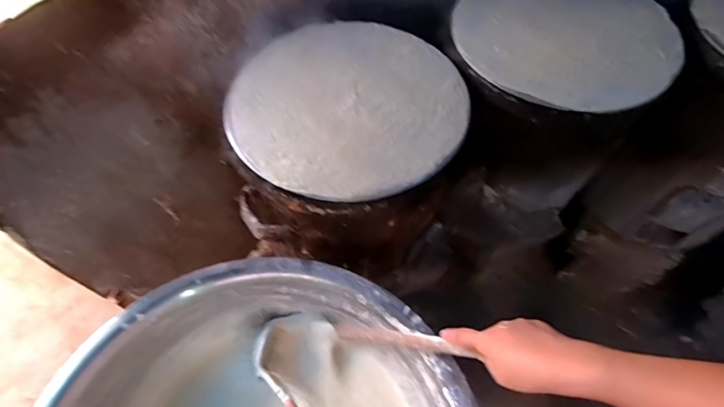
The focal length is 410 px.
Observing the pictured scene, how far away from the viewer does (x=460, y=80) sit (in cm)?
68.1

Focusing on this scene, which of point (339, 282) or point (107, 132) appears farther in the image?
point (107, 132)

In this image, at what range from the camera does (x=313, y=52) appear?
670 mm

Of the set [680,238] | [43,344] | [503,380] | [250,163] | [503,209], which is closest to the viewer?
[503,380]

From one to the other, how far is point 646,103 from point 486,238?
1.652ft

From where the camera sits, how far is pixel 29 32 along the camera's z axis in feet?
1.902

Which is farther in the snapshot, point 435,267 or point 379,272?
point 435,267

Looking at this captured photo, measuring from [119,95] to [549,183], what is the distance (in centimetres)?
84.8

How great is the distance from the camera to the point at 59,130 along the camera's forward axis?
0.669 metres

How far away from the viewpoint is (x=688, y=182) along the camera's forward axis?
2.865 ft

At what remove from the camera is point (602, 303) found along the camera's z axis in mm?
1320

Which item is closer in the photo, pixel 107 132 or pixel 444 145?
pixel 444 145

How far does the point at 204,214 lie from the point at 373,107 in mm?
682

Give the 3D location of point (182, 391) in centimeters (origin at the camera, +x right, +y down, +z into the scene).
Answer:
(-33.8, 35.4, 75.1)

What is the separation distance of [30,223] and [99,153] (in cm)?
17.9

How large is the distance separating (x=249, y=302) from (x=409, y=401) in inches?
11.52

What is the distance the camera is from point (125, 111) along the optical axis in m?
0.777

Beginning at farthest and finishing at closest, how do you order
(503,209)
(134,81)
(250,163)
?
1. (503,209)
2. (134,81)
3. (250,163)

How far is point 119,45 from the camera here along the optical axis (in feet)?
2.289

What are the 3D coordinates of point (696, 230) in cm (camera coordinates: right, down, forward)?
(77.2, 6.4, 96.2)

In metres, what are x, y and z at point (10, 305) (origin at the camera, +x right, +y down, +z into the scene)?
(-1.188, 0.345, 1.336)

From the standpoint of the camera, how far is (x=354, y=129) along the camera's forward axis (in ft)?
1.986

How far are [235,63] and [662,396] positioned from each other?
0.677m
